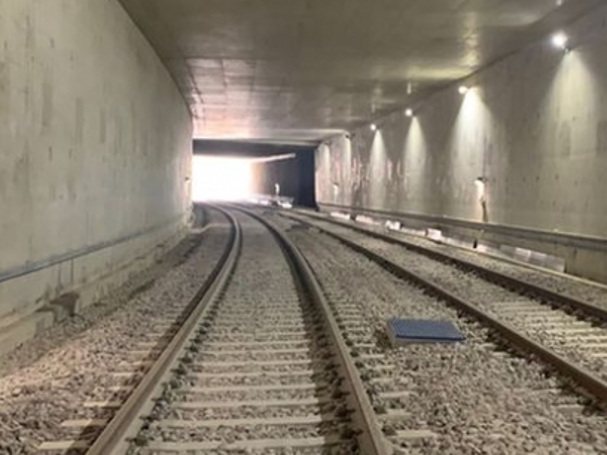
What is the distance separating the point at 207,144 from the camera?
5903 cm

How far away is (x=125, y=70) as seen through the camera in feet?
52.6

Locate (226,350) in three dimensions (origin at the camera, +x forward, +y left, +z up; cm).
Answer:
(828, 80, -130)

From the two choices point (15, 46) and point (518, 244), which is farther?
point (518, 244)

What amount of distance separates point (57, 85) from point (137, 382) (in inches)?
211

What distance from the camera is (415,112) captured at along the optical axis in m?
29.5

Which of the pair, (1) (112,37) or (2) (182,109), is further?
(2) (182,109)

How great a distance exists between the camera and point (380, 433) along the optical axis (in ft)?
16.4

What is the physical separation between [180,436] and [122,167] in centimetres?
1116

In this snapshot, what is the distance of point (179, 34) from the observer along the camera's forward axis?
17864mm

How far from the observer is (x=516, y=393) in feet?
20.8

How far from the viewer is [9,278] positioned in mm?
8762

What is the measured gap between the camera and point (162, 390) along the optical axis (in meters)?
6.50

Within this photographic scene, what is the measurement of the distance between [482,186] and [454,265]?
17.3 ft

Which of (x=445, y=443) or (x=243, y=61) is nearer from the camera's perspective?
(x=445, y=443)

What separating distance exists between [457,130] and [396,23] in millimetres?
9010

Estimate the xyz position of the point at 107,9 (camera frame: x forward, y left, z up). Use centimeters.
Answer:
(1391, 347, 390)

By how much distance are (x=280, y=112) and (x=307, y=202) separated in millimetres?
33554

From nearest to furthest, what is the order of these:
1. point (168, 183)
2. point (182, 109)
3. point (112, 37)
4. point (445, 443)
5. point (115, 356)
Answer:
point (445, 443) < point (115, 356) < point (112, 37) < point (168, 183) < point (182, 109)

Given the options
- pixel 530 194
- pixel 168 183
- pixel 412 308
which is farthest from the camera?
pixel 168 183

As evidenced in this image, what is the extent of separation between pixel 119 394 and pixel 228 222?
105 feet

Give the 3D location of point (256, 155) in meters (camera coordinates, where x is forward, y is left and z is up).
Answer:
(69.45, 4.13, 6.54)

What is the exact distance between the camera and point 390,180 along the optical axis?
34170 millimetres
